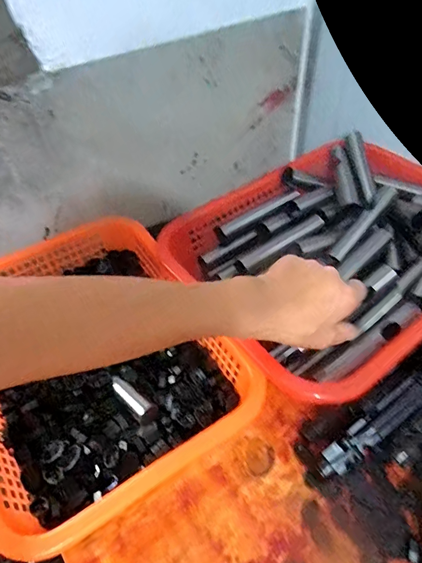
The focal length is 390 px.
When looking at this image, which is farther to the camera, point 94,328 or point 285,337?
point 285,337

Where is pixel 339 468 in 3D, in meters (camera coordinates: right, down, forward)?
(0.123, 0.179, 0.370)

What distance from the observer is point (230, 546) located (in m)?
0.345

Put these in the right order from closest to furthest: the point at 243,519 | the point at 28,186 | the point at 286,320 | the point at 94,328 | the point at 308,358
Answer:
the point at 94,328 → the point at 286,320 → the point at 243,519 → the point at 308,358 → the point at 28,186

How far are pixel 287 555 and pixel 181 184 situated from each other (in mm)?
498

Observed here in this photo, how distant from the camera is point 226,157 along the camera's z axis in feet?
2.111

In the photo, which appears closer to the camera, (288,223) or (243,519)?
(243,519)

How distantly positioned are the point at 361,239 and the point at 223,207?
0.182 metres

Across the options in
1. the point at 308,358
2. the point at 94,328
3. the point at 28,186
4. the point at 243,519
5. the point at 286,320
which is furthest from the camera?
the point at 28,186

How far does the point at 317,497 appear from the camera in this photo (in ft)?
1.211

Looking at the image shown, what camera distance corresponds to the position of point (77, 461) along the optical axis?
1.163 ft

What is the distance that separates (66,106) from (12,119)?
62mm

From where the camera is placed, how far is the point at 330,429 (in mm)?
389

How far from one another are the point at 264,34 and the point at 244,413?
511 mm

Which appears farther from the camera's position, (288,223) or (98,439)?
(288,223)

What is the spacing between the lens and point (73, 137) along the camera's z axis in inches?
18.88

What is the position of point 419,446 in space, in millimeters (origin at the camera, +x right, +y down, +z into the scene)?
(197, 156, 363)

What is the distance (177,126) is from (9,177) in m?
0.234

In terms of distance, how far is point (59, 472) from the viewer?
1.146 ft

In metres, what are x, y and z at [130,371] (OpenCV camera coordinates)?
(-0.088, 0.098, 0.422)

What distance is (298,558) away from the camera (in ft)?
1.111

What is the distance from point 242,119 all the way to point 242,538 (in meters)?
0.558

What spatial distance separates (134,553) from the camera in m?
0.345
